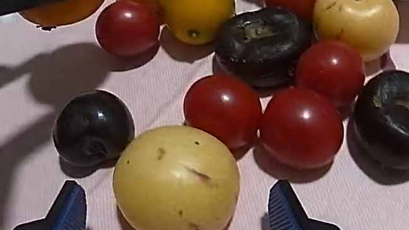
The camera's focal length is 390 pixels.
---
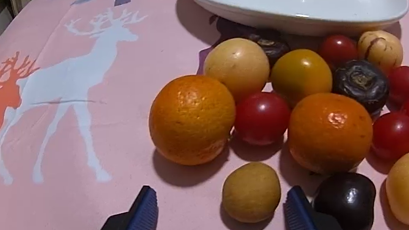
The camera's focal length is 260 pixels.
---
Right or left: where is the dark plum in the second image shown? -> Right
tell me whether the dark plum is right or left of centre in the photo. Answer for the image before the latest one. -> Left
